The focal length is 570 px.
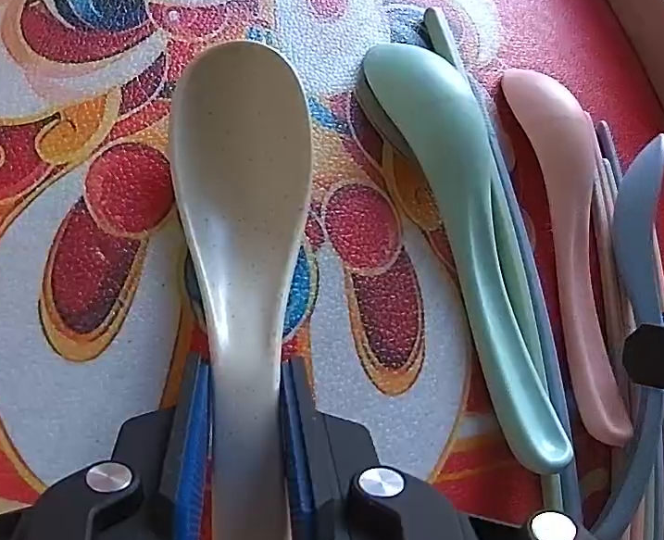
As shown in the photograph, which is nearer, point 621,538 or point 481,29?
point 621,538

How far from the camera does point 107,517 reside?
2.84 inches

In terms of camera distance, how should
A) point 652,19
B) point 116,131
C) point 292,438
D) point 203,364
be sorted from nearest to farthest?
point 292,438 → point 203,364 → point 116,131 → point 652,19

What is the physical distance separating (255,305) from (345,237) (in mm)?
43

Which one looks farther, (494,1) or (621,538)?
(494,1)

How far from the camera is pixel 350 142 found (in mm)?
172

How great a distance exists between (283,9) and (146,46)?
0.05 m

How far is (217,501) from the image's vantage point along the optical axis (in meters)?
0.11

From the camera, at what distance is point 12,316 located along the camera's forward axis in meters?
0.12

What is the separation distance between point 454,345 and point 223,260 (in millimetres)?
72

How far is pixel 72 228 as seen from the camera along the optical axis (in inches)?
5.09

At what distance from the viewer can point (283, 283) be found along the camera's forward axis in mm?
130

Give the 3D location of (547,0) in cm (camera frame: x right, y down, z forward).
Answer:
(11.8, -13.6, 26.0)

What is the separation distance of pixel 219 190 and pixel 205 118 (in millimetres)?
19

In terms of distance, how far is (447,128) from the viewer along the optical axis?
167 millimetres

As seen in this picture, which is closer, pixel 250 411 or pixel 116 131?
pixel 250 411

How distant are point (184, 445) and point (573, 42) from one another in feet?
0.86

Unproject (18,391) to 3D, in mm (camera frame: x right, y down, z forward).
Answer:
(-69, 29, 112)

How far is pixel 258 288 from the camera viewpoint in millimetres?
128

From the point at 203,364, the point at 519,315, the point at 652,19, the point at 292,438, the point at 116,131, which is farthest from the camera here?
the point at 652,19

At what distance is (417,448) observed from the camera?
14.6cm

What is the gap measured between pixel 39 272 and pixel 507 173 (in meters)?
0.15

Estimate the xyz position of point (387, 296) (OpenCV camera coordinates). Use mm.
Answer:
(15, 7, 158)
